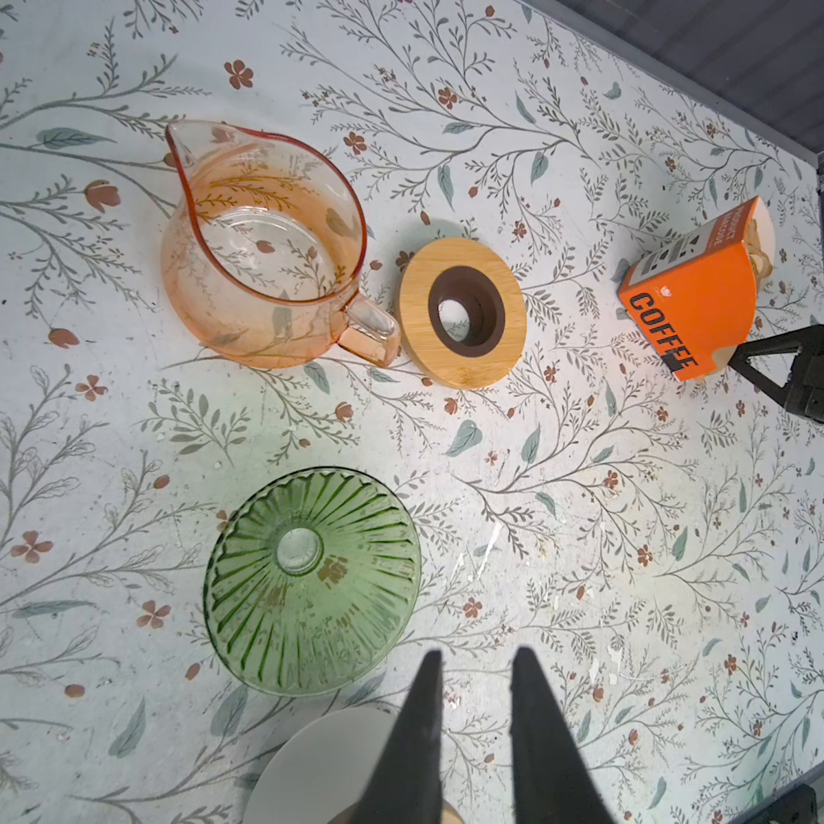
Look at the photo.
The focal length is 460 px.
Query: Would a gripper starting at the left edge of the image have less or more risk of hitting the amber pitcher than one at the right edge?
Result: more
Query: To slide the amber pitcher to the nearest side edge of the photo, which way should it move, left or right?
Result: left
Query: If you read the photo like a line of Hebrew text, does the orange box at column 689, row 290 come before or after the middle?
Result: before
